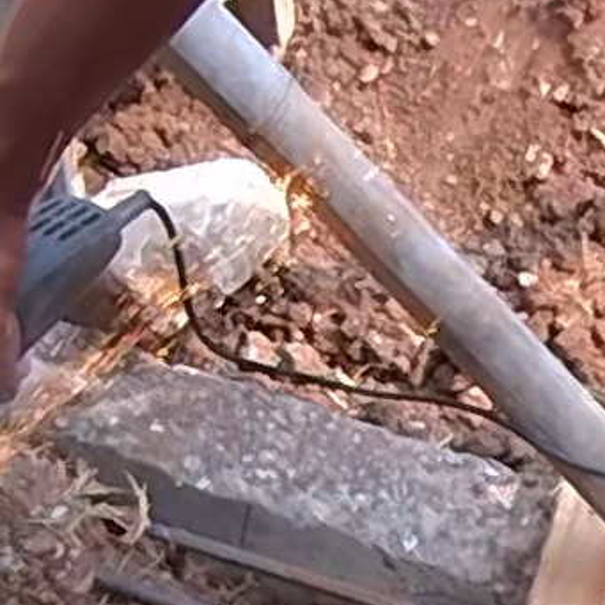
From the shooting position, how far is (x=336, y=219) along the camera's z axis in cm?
73.2

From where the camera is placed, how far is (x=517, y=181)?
1.254 metres

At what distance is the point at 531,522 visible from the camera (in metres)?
0.914

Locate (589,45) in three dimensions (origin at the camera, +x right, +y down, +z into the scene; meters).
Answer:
(0.332, -0.293, 1.282)

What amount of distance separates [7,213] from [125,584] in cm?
31.8

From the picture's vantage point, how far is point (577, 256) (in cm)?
119.3

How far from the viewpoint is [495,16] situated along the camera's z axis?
52.21 inches

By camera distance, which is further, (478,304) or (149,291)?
(149,291)

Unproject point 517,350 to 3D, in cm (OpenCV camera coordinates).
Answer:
(15.5, 3.6, 76.8)

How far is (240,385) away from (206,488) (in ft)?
0.401

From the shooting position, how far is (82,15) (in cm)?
45.4

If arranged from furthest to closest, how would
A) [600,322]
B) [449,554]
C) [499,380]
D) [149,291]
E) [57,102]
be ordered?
1. [600,322]
2. [149,291]
3. [449,554]
4. [499,380]
5. [57,102]

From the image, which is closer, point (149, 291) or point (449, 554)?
point (449, 554)

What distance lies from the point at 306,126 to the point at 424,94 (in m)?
0.627

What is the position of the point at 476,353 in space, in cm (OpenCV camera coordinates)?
(12.4, 3.8, 75.8)

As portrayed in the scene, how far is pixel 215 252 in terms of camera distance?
103.2 cm

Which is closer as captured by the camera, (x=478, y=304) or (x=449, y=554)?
(x=478, y=304)

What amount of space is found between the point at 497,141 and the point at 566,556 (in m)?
0.591

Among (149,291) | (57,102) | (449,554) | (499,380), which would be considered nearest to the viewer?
(57,102)

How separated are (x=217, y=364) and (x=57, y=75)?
2.055 feet

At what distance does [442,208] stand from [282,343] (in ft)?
0.911

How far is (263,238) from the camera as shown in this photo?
3.537 feet

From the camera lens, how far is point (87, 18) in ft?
1.490
